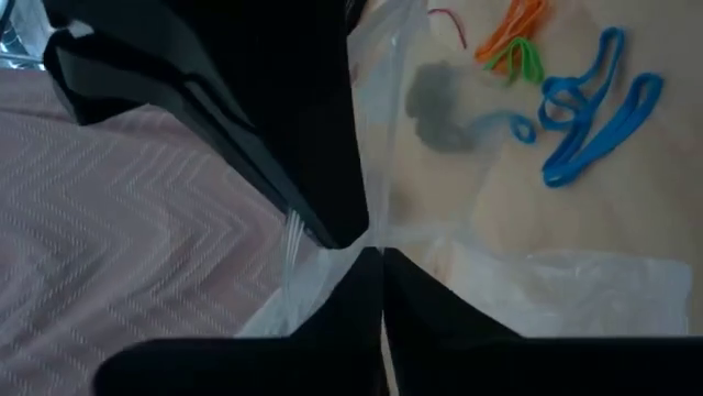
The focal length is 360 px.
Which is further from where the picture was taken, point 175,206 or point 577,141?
point 175,206

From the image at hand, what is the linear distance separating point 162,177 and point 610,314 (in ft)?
3.904

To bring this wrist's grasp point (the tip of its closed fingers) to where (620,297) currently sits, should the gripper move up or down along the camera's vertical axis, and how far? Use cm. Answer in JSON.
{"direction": "down", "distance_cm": 3.7}

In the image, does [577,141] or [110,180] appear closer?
[577,141]

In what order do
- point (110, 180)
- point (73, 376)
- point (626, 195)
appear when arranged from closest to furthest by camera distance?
point (626, 195) → point (73, 376) → point (110, 180)

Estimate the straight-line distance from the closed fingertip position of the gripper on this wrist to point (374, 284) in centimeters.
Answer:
3.2

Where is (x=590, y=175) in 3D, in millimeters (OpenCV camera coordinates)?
(150, -16, 223)

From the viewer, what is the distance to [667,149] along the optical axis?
0.186 meters

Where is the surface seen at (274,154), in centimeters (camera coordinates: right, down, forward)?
(-1.7, -1.0, 7.4)

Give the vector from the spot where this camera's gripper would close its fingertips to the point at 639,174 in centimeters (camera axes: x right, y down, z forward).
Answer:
(15.1, -3.4, 8.8)

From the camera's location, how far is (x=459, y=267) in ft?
1.095

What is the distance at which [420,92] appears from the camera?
0.393 metres

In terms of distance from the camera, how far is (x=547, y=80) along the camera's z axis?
24.8cm

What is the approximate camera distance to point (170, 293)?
3.207ft

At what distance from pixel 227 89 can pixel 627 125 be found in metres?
0.227

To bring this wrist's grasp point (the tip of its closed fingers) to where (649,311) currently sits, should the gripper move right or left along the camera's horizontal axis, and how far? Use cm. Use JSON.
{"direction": "right", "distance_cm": 15.2}

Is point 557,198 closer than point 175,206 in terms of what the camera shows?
Yes

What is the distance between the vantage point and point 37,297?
2.909 feet

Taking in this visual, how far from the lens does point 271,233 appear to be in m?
1.158

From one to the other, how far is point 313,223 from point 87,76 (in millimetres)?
66

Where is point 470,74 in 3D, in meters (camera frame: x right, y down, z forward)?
(0.107, -0.116, 0.324)

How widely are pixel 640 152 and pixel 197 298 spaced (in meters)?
1.042

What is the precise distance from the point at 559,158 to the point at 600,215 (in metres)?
0.045

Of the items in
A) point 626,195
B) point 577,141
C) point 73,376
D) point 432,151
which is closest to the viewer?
point 626,195

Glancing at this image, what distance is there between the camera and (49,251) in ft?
3.080

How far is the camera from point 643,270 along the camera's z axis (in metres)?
0.196

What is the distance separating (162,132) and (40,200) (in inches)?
15.10
